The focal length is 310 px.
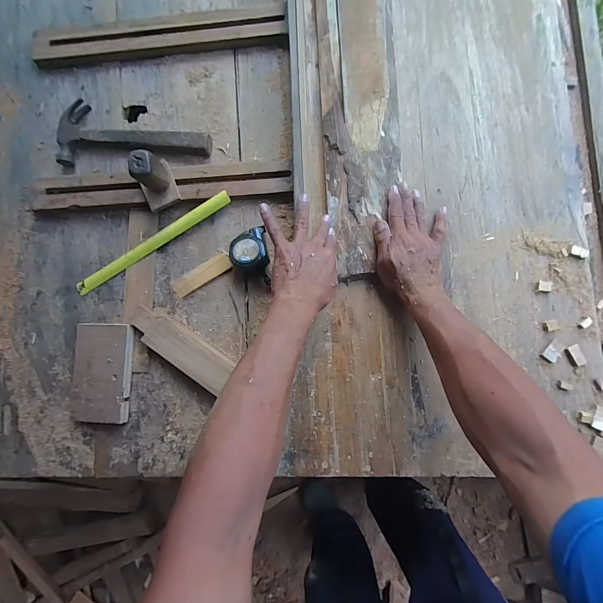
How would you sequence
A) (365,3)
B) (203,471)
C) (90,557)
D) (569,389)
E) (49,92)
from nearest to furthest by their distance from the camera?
(203,471) < (569,389) < (365,3) < (49,92) < (90,557)

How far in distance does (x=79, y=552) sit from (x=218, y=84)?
5.155 ft

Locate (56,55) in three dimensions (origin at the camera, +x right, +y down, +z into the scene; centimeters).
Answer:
(-43.2, -43.4, 55.3)

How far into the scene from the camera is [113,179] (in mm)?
525

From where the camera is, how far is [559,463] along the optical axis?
0.248m

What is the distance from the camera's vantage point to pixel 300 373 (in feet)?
1.595

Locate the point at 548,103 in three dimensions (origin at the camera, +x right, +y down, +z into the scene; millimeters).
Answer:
(395, -317, 498)

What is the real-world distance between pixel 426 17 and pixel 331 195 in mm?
359

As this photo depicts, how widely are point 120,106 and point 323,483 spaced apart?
124.8cm

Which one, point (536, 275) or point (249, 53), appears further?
point (249, 53)

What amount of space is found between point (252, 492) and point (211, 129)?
54.0 centimetres

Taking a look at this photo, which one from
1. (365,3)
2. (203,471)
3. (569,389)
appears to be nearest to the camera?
(203,471)

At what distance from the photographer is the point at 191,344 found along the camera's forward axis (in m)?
0.472

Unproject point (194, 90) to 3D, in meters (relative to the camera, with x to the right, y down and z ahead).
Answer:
(-0.186, -0.367, 0.543)

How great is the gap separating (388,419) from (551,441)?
236mm

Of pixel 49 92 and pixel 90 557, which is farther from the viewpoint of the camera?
pixel 90 557

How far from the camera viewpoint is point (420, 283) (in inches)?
16.98

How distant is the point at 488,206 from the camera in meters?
0.487

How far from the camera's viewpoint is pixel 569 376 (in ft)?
1.485

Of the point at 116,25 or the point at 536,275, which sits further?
the point at 116,25

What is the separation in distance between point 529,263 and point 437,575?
21.93 inches

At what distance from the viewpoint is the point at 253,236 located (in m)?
0.479

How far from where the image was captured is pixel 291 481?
3.784ft
